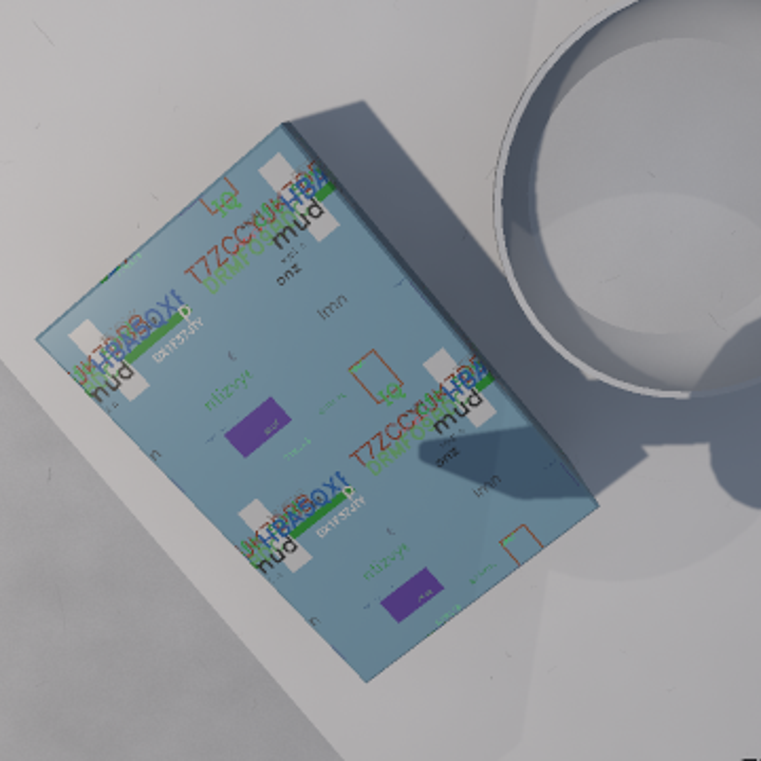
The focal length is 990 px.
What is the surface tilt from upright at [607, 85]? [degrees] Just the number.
90
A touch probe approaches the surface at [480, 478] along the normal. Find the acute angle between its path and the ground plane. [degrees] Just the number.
90
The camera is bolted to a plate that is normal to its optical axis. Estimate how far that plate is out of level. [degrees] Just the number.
15
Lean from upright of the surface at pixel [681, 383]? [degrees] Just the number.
14
